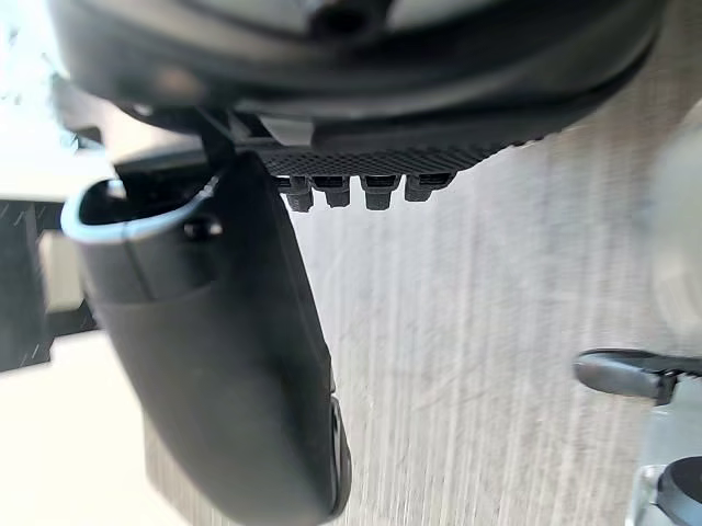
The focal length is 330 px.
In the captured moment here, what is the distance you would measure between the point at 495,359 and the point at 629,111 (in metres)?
0.456

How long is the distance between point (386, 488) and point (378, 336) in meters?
0.381

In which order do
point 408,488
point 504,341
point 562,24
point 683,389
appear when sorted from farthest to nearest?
point 408,488 > point 504,341 > point 683,389 > point 562,24

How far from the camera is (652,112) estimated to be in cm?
46.5

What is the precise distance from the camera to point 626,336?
51.1 centimetres

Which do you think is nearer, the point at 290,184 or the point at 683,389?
the point at 290,184

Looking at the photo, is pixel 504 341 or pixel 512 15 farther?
pixel 504 341

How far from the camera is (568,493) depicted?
0.582 metres

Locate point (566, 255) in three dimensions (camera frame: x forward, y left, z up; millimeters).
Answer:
(547, -351, 23)

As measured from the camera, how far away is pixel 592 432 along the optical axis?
550mm

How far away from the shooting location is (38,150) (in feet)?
3.835

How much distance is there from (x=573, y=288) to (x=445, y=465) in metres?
0.459

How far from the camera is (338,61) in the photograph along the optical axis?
0.139ft

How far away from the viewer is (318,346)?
6.4 cm

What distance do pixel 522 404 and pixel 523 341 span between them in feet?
0.397

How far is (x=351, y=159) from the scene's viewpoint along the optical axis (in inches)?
2.83

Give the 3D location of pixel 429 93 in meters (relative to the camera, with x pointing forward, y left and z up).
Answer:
(0.047, -0.011, 0.025)

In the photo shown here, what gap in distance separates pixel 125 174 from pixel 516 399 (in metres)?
0.707

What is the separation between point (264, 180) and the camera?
55mm

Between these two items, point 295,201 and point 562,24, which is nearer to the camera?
point 562,24

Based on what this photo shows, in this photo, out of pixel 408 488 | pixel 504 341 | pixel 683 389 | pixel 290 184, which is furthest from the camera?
pixel 408 488

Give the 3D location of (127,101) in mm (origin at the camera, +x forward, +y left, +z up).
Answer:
(45, 31, 23)

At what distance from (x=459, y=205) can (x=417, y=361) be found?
0.346 m
